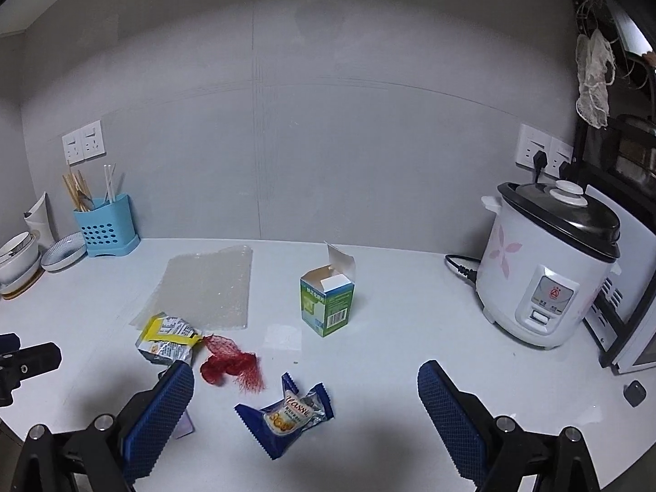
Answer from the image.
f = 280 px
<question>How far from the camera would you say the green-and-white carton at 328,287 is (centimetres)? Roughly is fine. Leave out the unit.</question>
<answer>34</answer>
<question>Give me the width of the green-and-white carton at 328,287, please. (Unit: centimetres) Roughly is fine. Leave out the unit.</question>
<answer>7</answer>
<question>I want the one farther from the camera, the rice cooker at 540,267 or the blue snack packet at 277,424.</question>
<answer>rice cooker</answer>
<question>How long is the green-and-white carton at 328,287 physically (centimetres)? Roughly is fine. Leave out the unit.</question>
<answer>12</answer>
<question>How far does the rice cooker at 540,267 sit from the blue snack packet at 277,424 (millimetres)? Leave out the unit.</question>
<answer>374</answer>
